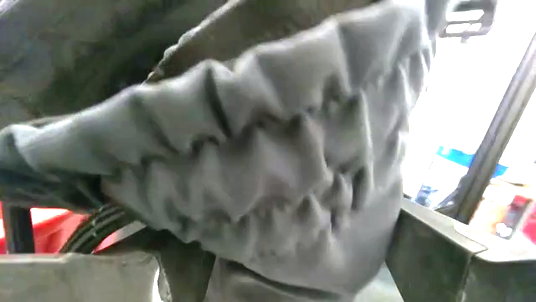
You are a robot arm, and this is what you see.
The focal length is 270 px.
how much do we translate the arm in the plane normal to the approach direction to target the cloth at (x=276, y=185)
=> Left: 0 inches / up: 1 inch.
